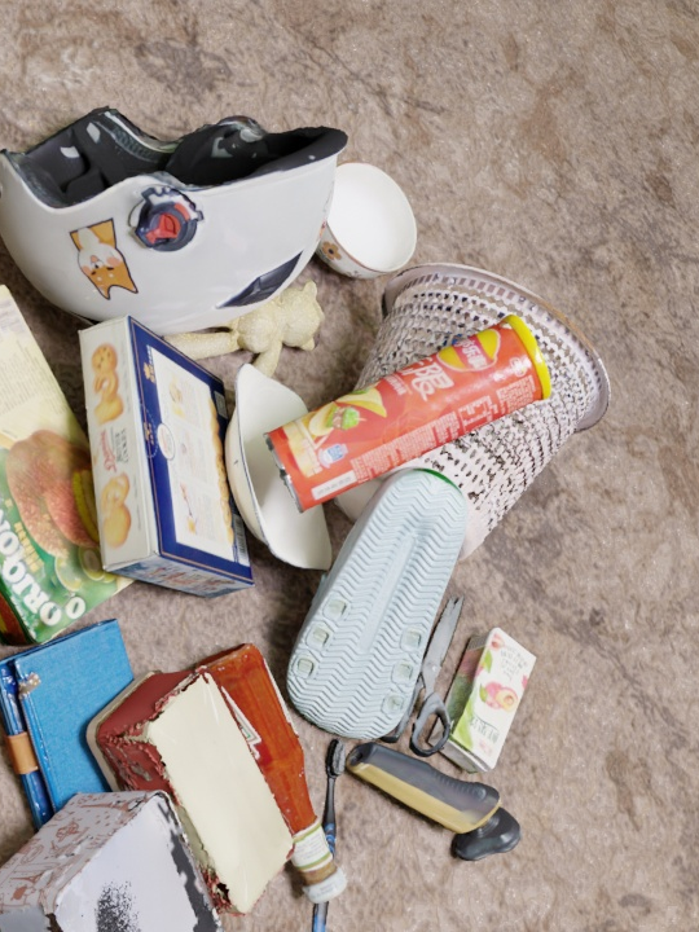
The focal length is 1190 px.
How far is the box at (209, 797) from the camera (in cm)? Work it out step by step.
Opposite edges: (130, 685), (252, 908)
Real span across the line of sight ~ 18.2 cm
Apparent span = sqrt((252 - 130)**2 + (908 - 685)**2) = 254 px
Depth = focal length * real span / apparent span = 1190 * 18.2 / 254 = 85.3 cm
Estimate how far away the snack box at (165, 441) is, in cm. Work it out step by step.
Opposite edges: (131, 318), (176, 590)
Real span across the line of sight ~ 20.9 cm
Apparent span = sqrt((176 - 131)**2 + (590 - 318)**2) = 276 px
Depth = focal length * real span / apparent span = 1190 * 20.9 / 276 = 90.1 cm
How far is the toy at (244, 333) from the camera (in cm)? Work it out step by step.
Opposite edges: (170, 344), (317, 285)
Real span across the line of sight ~ 13.8 cm
Apparent span = sqrt((317 - 170)**2 + (344 - 285)**2) = 158 px
Depth = focal length * real span / apparent span = 1190 * 13.8 / 158 = 103.9 cm
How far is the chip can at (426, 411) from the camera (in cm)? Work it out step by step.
Opposite edges: (281, 474), (540, 351)
Real span across the line of sight ~ 22.1 cm
Apparent span = sqrt((540 - 281)**2 + (474 - 351)**2) = 287 px
Depth = focal length * real span / apparent span = 1190 * 22.1 / 287 = 91.6 cm
